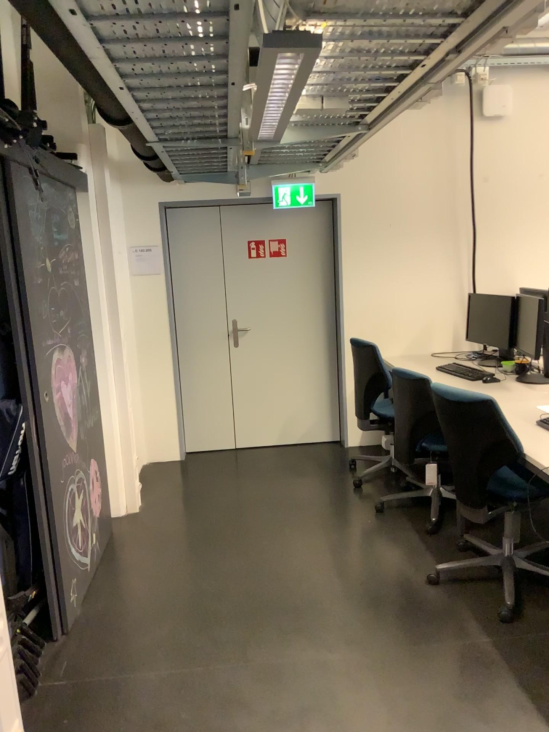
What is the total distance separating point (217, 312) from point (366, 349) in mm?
1405

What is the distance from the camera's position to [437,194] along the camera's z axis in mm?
4703

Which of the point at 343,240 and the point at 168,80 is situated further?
the point at 343,240

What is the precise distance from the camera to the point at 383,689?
224 cm

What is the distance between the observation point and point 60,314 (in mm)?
2854

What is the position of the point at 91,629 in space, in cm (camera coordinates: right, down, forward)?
(-81, 120, 270)

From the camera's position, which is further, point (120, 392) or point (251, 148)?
point (120, 392)

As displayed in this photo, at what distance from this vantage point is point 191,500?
403 centimetres

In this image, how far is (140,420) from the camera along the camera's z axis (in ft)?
15.0

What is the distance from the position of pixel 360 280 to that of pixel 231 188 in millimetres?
1216

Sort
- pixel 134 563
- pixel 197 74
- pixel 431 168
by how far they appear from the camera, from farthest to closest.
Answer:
1. pixel 431 168
2. pixel 134 563
3. pixel 197 74

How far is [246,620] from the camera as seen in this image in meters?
2.68

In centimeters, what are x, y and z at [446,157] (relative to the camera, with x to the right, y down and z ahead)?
(132, -154, 465)

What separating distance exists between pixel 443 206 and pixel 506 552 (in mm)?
2904

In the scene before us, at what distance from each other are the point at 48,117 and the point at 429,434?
278 centimetres

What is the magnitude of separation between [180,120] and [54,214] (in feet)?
2.88

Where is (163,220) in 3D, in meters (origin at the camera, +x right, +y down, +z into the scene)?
(-0.85, -1.06, 4.70)

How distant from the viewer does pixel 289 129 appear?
2.47 m

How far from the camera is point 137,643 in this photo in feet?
8.43

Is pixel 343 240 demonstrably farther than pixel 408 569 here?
Yes

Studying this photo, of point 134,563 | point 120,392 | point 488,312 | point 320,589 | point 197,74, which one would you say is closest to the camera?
point 197,74

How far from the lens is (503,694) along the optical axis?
85.5 inches

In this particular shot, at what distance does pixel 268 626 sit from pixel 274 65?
2.19 metres
